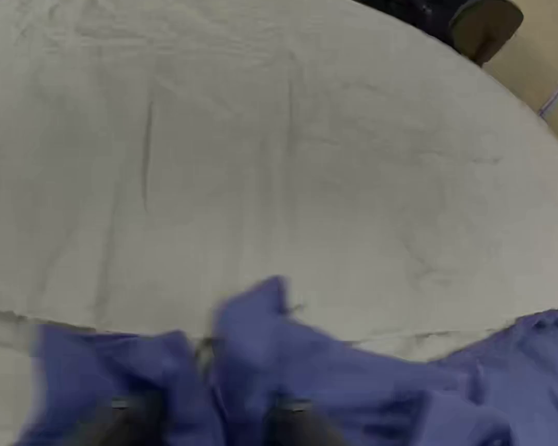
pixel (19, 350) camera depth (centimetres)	7.4
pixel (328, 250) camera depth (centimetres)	14.2
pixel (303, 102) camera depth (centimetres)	21.0
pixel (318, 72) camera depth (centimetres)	25.1
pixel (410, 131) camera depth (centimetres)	24.1
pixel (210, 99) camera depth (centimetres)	18.3
